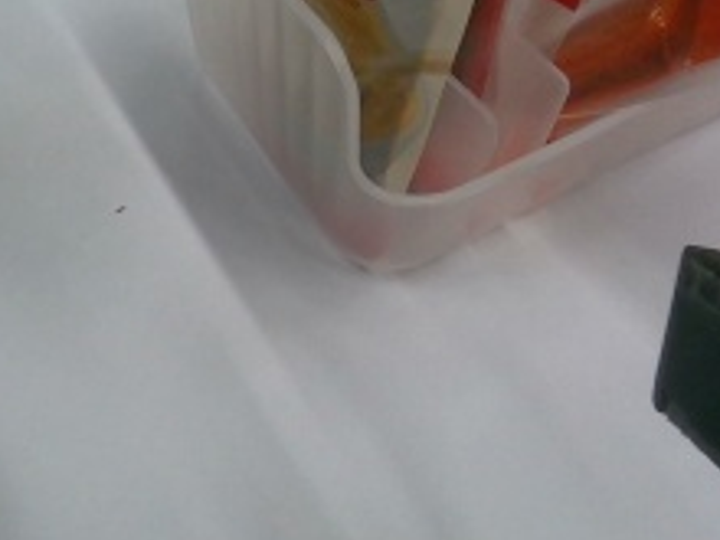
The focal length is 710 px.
Operator: What's the depth to point (387,158)?
Robot: 0.198 meters
Operator: What's the depth to point (86,466)?
Robot: 0.186 meters
Operator: What's the depth to point (50,469)?
Robot: 0.185 meters
Operator: What's the depth to point (142,145)?
Robot: 0.248 meters
